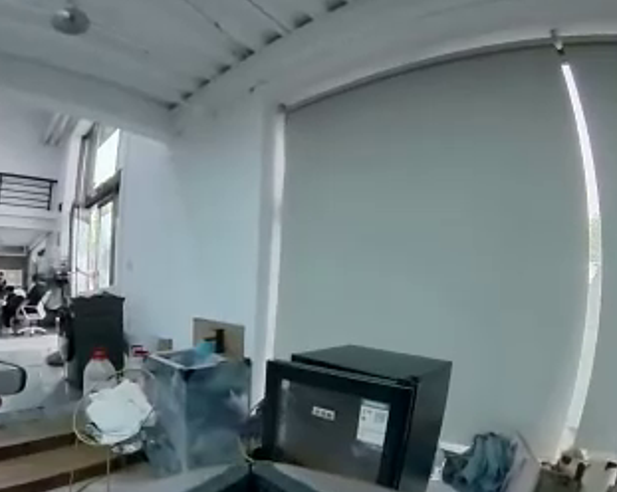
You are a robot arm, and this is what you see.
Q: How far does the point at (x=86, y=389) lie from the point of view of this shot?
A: Estimated at 1.64 meters.
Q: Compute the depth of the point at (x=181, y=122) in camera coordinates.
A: The point at (x=181, y=122) sits about 2.55 meters away.
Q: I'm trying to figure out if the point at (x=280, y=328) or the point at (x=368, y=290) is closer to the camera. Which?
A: The point at (x=368, y=290) is in front.
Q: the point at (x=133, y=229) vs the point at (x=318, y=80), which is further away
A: The point at (x=133, y=229), by depth.
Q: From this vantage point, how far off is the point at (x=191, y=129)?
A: I'd estimate 2.53 meters.
